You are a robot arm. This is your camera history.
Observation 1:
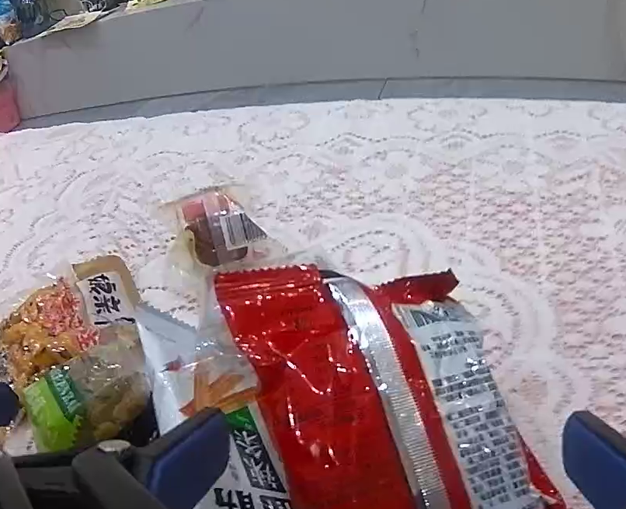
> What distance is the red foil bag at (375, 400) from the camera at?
about 15.3 cm
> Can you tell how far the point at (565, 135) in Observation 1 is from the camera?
about 36.5 cm
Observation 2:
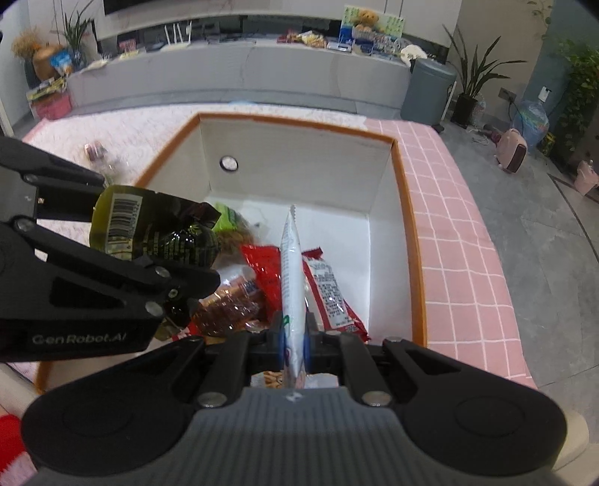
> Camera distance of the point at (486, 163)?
about 125.4 cm
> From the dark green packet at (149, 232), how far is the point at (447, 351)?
about 27.7 cm
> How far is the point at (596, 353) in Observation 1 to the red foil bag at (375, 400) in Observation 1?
about 11.6 cm
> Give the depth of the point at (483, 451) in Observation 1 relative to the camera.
about 14.9 cm
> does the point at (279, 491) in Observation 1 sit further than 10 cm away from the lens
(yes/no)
yes
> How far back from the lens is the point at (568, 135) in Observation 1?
about 36.4 cm
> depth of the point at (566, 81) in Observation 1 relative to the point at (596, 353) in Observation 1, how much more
about 121.3 cm
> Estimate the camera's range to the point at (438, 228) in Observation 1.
about 30.4 cm
